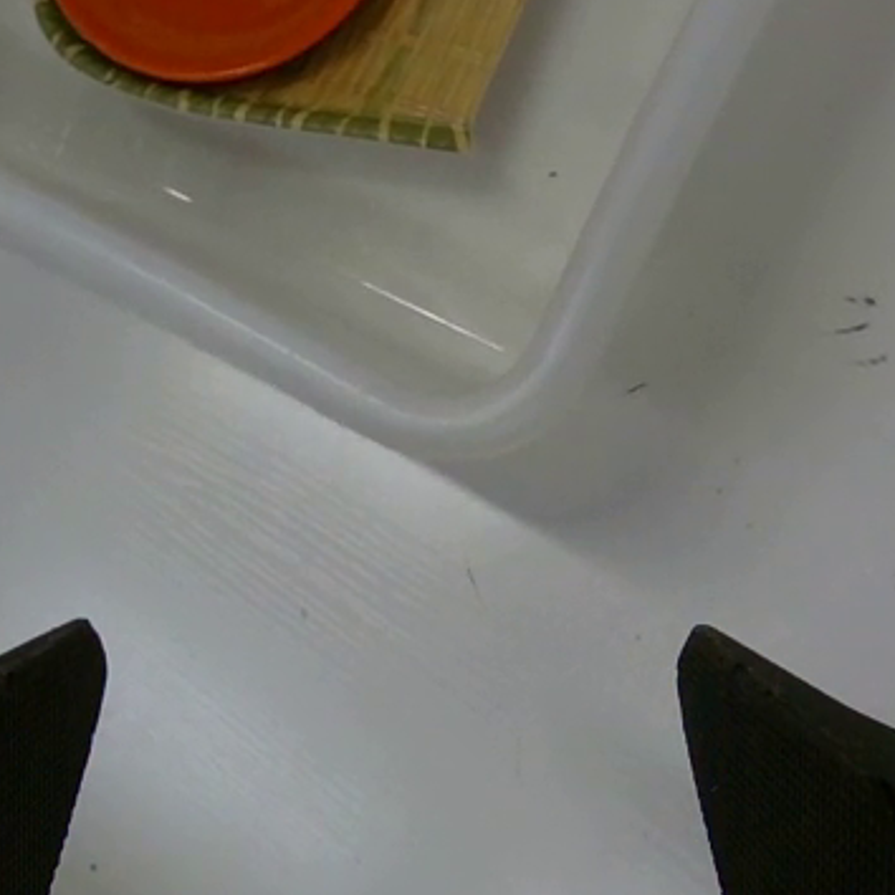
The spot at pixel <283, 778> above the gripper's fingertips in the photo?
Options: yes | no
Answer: no
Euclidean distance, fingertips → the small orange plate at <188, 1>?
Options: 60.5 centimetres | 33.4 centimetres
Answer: 33.4 centimetres
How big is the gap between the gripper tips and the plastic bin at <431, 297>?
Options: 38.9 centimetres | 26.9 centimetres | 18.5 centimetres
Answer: 26.9 centimetres
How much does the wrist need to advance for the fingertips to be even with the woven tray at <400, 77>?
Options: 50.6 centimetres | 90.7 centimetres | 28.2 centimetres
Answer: 28.2 centimetres
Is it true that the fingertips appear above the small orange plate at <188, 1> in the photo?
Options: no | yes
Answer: no
